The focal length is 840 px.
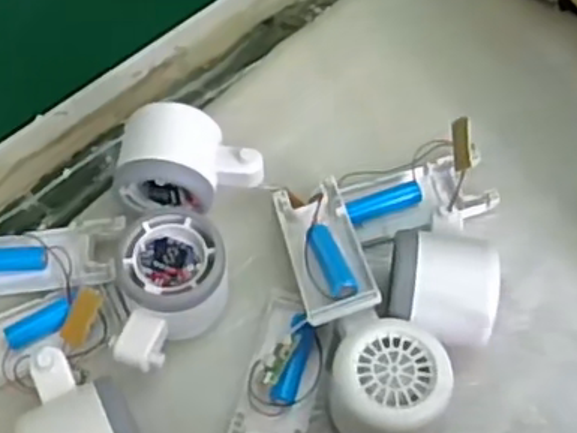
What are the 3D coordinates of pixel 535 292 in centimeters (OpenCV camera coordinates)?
(14.1, 4.3, 48.8)

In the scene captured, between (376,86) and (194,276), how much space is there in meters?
0.20

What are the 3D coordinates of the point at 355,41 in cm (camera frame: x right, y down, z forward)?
(4.7, -12.3, 58.6)

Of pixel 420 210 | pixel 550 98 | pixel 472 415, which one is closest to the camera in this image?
pixel 472 415

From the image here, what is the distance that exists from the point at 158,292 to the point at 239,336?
2.38 inches

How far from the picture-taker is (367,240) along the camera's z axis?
502mm

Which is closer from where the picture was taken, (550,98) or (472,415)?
(472,415)

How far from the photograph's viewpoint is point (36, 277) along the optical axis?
0.48 m

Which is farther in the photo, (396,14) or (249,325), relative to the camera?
(396,14)

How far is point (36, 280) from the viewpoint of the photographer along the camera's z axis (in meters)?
0.48

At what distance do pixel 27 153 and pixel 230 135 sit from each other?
0.426ft

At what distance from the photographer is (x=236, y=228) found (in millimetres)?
500

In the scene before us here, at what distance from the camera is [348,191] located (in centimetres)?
51.3

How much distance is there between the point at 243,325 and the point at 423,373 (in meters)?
0.11

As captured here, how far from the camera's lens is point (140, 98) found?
0.56 meters

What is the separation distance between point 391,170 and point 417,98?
2.80 inches

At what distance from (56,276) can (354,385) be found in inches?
7.20

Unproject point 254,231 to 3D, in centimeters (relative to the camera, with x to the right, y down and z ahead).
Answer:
(-2.1, 0.9, 49.7)

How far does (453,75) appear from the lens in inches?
22.68

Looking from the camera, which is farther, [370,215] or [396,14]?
[396,14]

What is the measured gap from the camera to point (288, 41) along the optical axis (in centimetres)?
58.4

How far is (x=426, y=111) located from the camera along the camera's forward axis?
21.69 inches

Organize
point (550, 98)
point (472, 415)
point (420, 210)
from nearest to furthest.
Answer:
1. point (472, 415)
2. point (420, 210)
3. point (550, 98)
